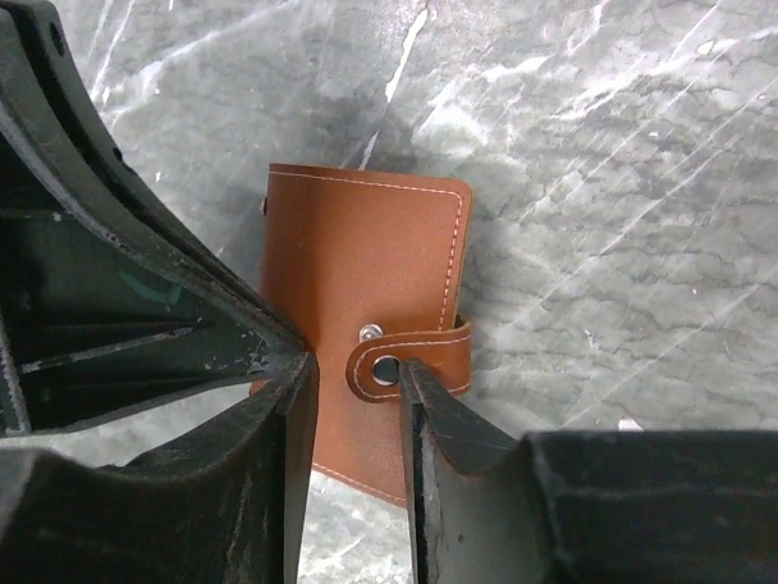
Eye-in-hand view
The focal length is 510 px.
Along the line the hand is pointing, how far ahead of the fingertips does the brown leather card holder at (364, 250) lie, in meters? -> Estimated 0.033 m.
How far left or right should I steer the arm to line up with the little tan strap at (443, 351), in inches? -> 0.9 in right, approximately.
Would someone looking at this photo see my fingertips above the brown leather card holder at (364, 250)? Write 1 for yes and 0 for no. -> 0.
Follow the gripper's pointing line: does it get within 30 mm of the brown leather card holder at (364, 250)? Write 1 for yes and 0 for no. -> 1
